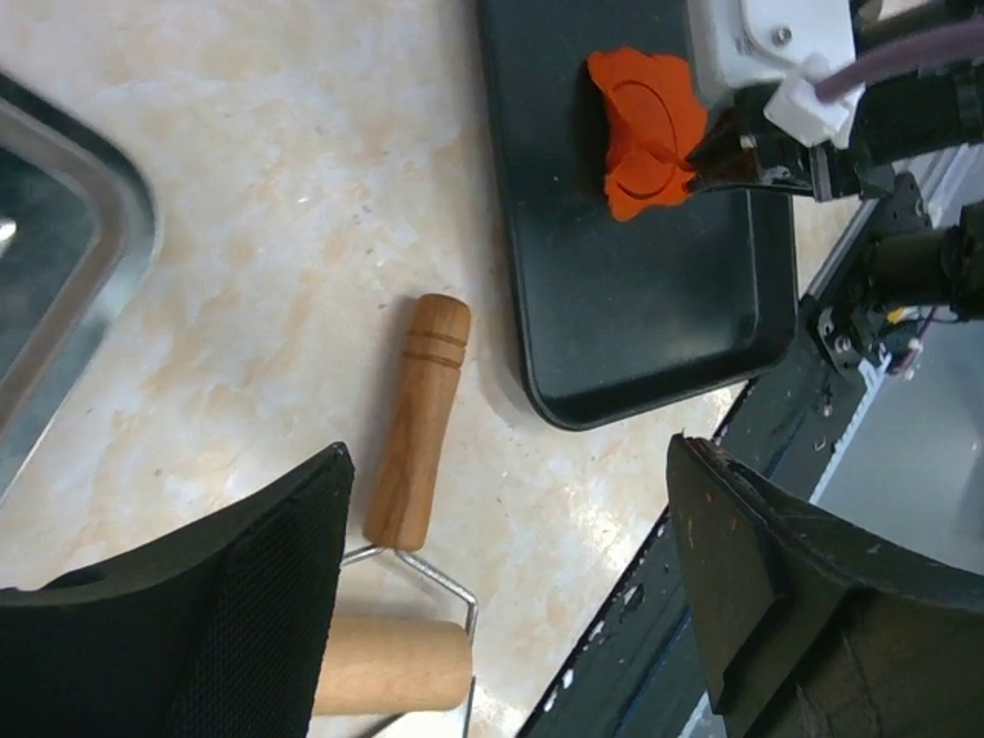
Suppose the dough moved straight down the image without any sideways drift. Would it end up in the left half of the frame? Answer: no
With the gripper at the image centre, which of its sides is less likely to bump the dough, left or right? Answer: left
